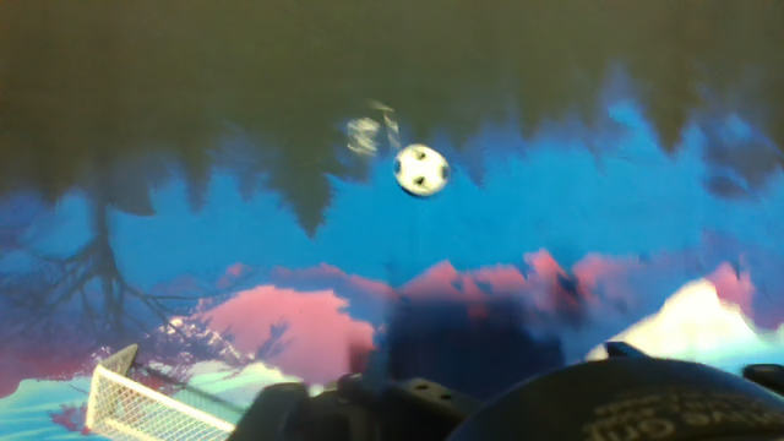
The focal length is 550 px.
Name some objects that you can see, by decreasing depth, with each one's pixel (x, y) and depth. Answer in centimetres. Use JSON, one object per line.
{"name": "white toy soccer goal", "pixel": [119, 408], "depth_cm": 39.5}
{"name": "white black soccer ball", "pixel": [420, 170], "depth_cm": 39.5}

